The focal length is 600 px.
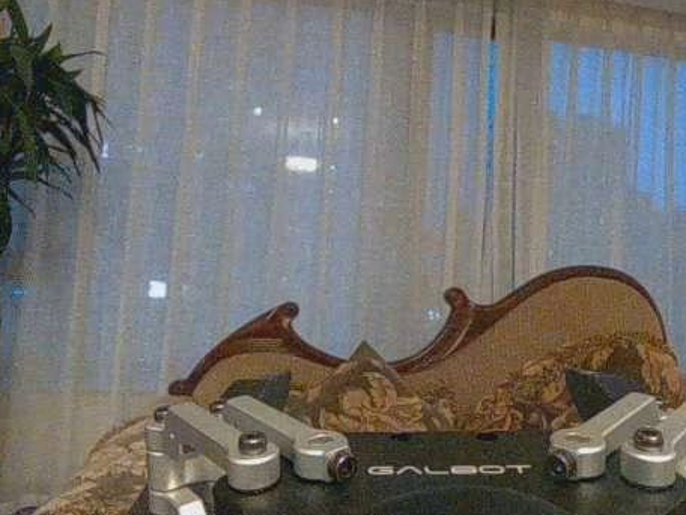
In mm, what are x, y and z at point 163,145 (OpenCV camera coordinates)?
(-747, -471, 2549)

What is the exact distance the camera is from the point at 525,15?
2.758 m

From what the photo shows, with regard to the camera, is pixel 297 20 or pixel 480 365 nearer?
pixel 480 365

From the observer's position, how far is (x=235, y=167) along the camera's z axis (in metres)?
2.585

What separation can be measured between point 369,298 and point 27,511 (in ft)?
5.174

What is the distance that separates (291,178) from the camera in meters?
2.612

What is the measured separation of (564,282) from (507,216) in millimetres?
724

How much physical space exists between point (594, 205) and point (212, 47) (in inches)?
74.71

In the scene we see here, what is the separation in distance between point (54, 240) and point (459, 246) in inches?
66.70

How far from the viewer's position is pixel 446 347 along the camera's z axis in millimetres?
2015

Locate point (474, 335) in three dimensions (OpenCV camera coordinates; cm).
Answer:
(45.9, 26.9, 203.5)

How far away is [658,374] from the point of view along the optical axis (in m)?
1.779

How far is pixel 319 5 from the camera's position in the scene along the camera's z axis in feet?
8.589

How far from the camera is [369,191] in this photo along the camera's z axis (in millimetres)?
2646

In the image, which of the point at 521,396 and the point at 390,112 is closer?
the point at 521,396

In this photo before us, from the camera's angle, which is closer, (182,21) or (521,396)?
(521,396)

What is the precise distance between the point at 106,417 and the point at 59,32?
156.1cm

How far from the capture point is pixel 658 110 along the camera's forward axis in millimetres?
2826

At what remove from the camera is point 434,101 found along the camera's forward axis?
8.744 ft

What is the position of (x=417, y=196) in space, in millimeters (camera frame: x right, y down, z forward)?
(339, -276, 2658)

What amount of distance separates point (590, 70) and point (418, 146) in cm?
98.1
